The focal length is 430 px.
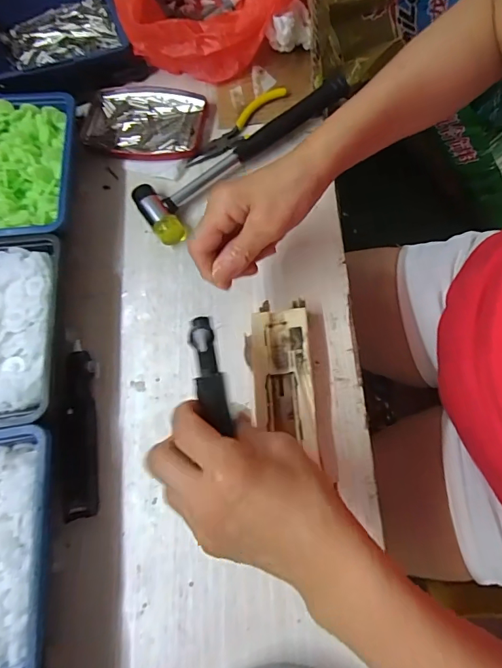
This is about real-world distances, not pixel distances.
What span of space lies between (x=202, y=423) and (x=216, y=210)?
130 millimetres

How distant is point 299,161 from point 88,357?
23.9cm

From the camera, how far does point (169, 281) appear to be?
1.307 feet

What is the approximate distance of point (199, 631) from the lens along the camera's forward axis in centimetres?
34.3

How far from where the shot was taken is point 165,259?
0.40m

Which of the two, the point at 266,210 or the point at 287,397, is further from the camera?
the point at 287,397

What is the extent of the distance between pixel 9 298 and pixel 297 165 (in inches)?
9.74

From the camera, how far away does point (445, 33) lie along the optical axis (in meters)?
0.27

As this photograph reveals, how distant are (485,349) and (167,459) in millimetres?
249

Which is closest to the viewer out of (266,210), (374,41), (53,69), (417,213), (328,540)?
(328,540)

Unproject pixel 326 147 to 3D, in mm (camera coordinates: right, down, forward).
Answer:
(53, -131, 276)

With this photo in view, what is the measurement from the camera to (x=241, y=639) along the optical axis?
337mm

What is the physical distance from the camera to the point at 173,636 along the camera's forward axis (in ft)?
1.13

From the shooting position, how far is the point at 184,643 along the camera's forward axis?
34.3 centimetres

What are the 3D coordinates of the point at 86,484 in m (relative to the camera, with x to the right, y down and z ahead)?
(-0.116, 0.102, 0.364)

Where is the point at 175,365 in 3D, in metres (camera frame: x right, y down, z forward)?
(-0.059, 0.020, 0.381)

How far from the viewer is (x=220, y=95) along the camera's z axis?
1.395 feet

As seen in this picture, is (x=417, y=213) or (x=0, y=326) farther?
(x=417, y=213)

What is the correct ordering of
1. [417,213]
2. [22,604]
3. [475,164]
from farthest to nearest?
[417,213] → [475,164] → [22,604]

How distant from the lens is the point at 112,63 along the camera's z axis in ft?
1.38

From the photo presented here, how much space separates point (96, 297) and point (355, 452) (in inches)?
10.17

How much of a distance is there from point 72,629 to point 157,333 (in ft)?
0.68

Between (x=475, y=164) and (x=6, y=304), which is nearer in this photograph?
(x=6, y=304)
